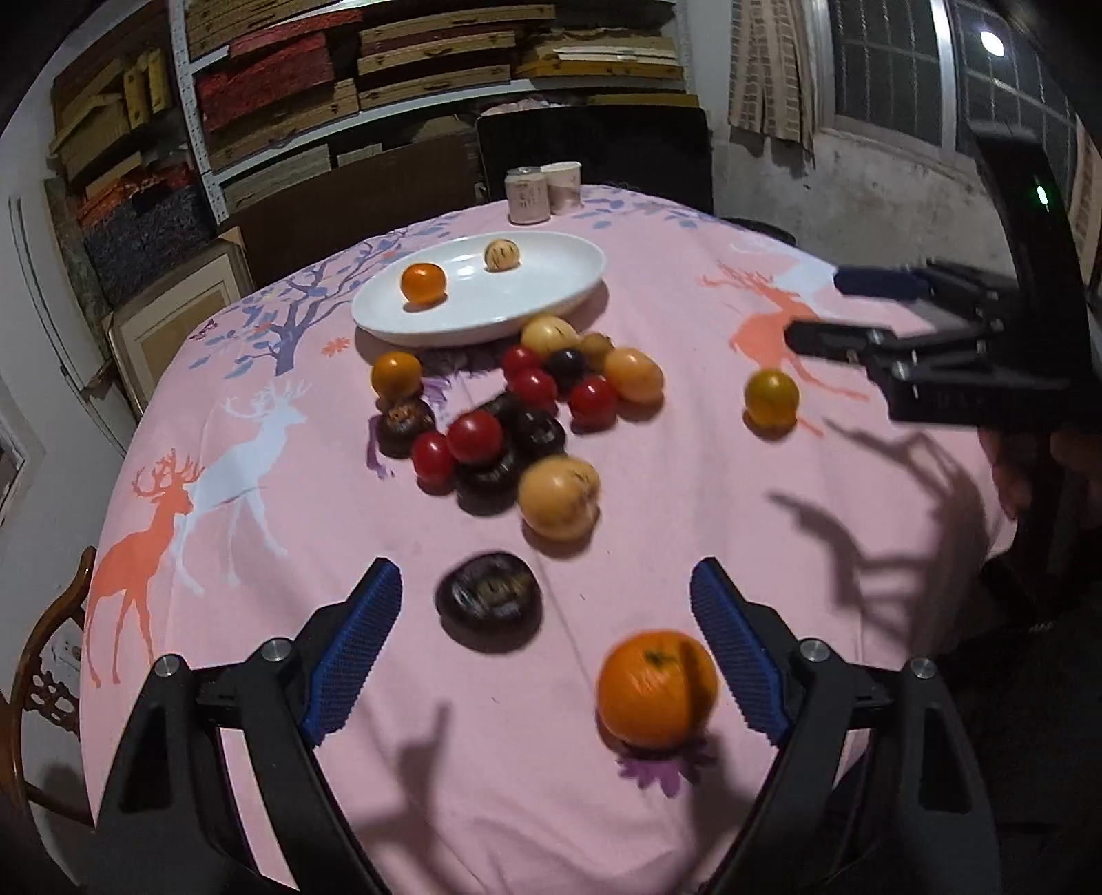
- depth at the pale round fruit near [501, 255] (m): 0.438
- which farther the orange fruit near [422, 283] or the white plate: orange fruit
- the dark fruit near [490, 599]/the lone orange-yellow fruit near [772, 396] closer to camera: dark fruit
